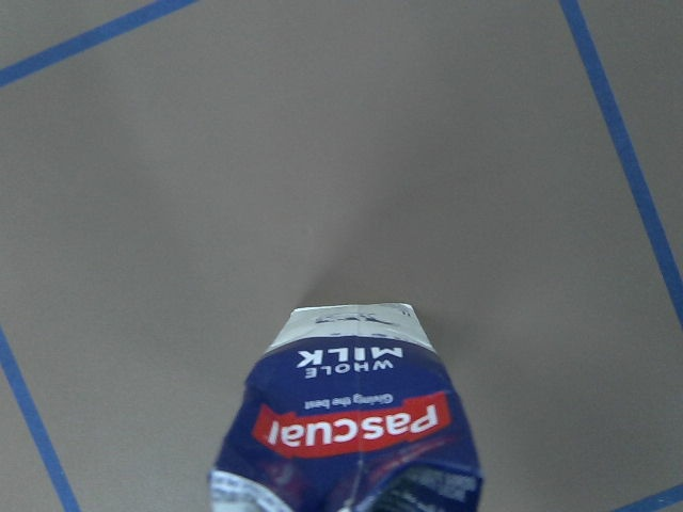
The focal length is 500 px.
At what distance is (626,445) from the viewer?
309mm

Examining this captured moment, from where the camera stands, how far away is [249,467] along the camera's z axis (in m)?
0.115

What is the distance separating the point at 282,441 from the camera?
0.142 m

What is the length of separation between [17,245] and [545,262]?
329 millimetres

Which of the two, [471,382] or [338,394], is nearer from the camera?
[338,394]

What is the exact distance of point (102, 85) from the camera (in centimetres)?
30.5

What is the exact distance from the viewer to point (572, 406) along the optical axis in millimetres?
309

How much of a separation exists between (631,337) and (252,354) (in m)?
0.235

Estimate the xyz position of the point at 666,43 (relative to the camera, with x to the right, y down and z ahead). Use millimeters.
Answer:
(194, -129, 295)

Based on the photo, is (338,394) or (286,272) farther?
(286,272)

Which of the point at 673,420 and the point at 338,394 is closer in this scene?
the point at 338,394

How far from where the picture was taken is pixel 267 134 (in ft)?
0.997

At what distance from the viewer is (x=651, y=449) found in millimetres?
309

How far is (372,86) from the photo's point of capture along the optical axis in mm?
301

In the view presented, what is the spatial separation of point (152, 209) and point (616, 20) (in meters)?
0.303

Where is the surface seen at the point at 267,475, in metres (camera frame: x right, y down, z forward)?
(-0.018, 0.051, 0.117)

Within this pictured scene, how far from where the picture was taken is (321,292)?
0.309 m

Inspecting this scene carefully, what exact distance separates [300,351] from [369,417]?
4.5 centimetres

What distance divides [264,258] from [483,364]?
15.1 centimetres

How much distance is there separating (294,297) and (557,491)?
0.676ft

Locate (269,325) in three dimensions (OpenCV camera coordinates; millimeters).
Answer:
(-45, 42, 311)
